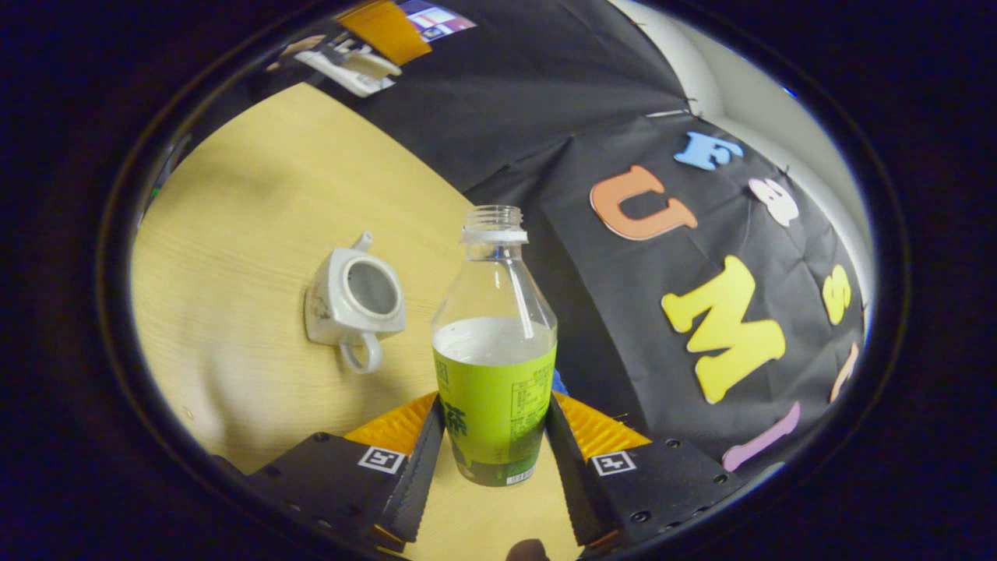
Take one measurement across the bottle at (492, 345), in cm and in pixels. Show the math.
Actual span ≈ 5.4 cm
Edge pixels: (433, 345), (555, 345)
Span in the image = 555 - 433 = 122 px
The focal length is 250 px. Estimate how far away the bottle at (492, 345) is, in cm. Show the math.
Depth = focal length * actual span / span in the image = 250 * 5.4 / 122 = 11.1 cm
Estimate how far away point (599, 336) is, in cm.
58.7
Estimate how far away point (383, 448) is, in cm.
7.0
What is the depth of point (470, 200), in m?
1.02
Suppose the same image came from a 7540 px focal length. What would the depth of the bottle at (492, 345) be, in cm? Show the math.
Depth = focal length * actual span / span in the image = 7540 * 5.4 / 122 = 333.7 cm
